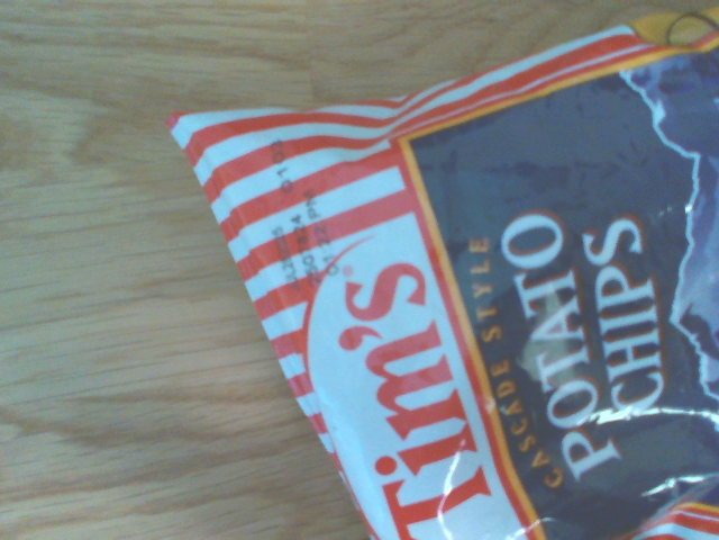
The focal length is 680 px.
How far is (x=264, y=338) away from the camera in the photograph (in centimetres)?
16.2

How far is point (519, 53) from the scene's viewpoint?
172 millimetres

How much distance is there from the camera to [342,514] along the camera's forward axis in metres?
0.159

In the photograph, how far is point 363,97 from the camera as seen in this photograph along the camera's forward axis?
0.552 ft
